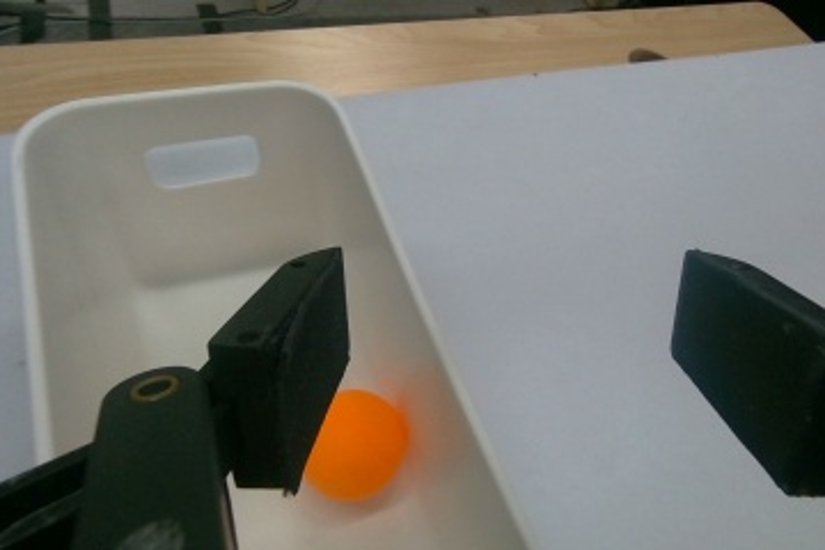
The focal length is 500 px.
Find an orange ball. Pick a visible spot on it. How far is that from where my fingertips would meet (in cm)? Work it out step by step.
Where the fingertips would meet: pixel (505, 284), depth ≈ 11.2 cm
Orange ball: pixel (360, 441), depth ≈ 18.2 cm
Ahead = object depth - fingertip depth = 18.2 - 11.2 = 7.0 cm
Right of the fingertips ≈ -4.6 cm
Down from the fingertips ≈ 5.9 cm
Straight-line distance = sqrt(ahead^2 + right^2 + down^2) = sqrt(7.0^2 + (-4.6)^2 + 5.9^2) = 10.2 cm
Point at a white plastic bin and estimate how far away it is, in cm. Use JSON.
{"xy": [186, 186], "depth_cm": 20.0}
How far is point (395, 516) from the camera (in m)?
0.20
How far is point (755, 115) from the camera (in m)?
0.41
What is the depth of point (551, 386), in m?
0.25
